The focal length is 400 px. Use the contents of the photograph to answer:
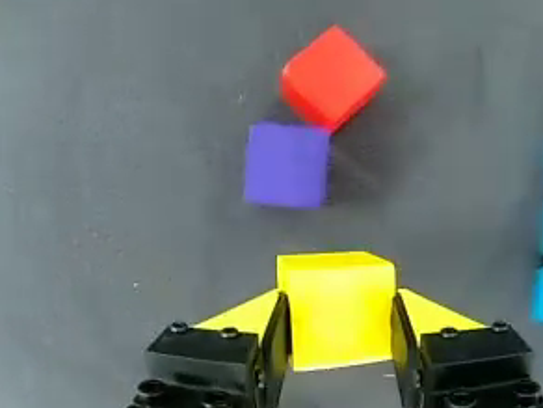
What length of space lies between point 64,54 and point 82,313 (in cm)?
13.2

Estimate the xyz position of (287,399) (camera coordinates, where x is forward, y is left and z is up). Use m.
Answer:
(0.172, -0.003, -0.094)

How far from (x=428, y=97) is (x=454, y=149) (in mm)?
29

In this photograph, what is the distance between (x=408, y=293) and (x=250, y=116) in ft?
0.356

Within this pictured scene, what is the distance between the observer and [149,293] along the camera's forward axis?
176 millimetres

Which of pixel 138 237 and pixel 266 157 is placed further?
pixel 138 237

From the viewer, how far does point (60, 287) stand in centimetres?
17.7

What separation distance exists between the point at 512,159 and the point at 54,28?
10.20 inches

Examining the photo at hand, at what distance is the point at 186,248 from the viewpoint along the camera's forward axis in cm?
17.6

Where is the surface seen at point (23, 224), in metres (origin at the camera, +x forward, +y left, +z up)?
(0.179, 0.133, -0.015)

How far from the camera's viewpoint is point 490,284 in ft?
0.561

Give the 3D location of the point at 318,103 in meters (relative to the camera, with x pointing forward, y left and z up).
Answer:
(0.146, -0.018, 0.038)

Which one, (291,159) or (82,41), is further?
(82,41)

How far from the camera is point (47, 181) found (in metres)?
0.179

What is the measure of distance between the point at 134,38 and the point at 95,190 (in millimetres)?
77

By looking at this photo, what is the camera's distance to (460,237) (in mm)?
172

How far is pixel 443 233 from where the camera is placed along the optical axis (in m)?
0.173

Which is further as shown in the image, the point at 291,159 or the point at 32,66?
the point at 32,66

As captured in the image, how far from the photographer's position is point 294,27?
0.583 feet

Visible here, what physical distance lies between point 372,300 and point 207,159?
99mm

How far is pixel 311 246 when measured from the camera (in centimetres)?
17.4
